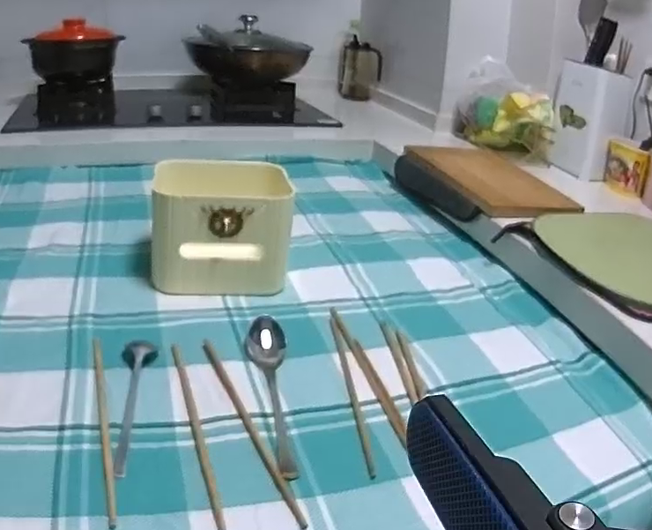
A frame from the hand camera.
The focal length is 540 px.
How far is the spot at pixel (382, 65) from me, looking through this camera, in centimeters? 153.0
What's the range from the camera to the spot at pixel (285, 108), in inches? 51.0
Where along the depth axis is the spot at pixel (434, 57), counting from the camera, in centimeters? 128.9
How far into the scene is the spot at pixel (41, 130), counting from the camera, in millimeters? 973
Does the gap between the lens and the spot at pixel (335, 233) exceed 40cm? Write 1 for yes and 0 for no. 1
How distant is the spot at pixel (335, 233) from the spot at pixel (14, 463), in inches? 22.9
